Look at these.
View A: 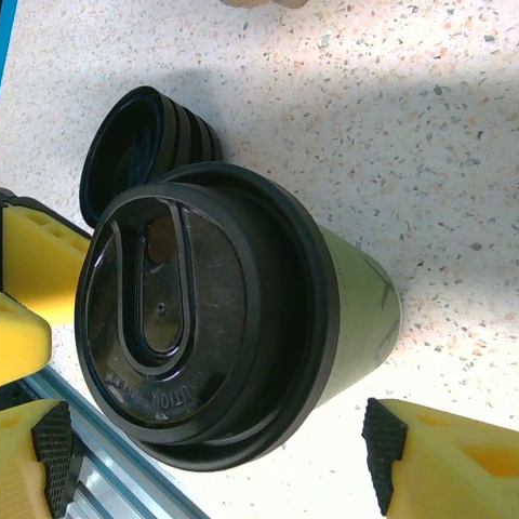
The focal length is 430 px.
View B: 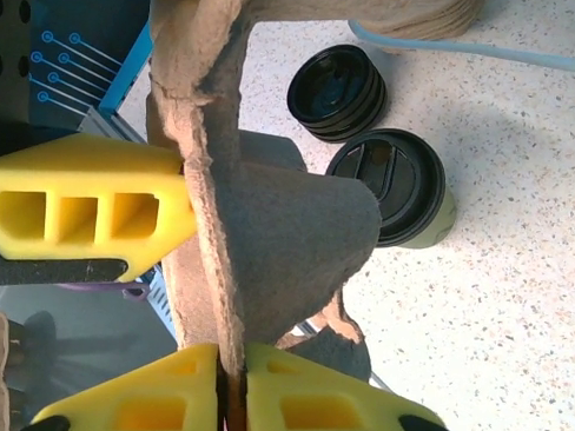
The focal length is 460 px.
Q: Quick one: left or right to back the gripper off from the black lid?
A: left
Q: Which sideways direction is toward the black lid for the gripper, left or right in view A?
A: left
